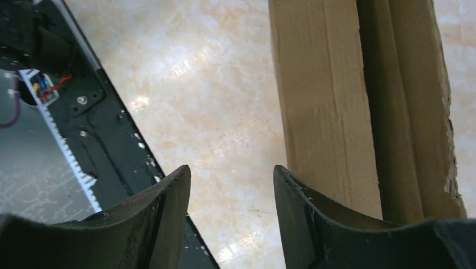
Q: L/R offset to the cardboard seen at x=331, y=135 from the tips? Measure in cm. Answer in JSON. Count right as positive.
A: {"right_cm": 6.6}
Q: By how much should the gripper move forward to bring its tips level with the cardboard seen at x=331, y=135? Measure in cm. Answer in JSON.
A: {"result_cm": 2.4}
